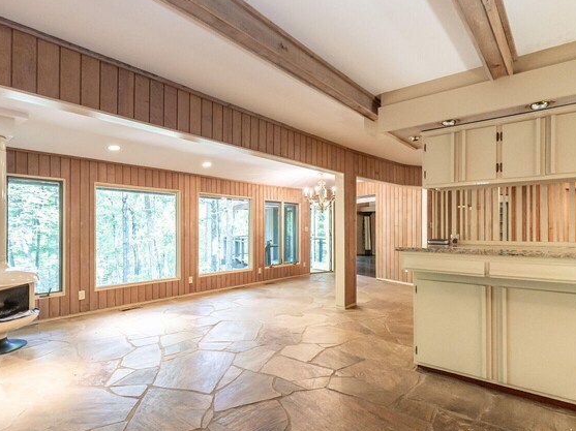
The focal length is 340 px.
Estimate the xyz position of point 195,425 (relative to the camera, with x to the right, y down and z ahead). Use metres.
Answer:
(-0.61, 1.38, 2.20)

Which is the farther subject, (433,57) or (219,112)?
(219,112)

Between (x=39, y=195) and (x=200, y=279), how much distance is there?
118 inches

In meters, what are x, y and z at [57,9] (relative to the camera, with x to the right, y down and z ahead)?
(-1.34, -1.19, 1.94)

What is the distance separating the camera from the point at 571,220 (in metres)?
2.95

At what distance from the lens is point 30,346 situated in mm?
3565

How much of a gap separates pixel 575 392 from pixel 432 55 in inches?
104

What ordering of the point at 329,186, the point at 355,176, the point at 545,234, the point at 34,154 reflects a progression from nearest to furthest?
the point at 545,234, the point at 34,154, the point at 355,176, the point at 329,186

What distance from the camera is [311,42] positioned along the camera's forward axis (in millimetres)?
2439

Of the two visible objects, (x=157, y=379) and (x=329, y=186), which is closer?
(x=157, y=379)

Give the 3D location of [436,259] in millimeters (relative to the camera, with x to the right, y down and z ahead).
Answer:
(1241, 373, 2882)

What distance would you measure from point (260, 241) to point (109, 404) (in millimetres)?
5410

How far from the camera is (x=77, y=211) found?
488 cm

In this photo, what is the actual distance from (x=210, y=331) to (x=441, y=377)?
2.57 metres

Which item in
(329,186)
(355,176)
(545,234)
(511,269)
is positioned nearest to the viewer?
(511,269)

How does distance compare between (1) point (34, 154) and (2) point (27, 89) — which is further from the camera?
(1) point (34, 154)

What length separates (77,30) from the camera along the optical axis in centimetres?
215

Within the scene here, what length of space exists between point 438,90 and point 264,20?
1806mm

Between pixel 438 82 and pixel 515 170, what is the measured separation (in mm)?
997

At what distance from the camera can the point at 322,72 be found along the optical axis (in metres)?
2.73

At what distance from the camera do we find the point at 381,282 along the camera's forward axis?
7.83m

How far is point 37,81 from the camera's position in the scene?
7.07 ft

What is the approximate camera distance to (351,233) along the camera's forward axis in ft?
18.0
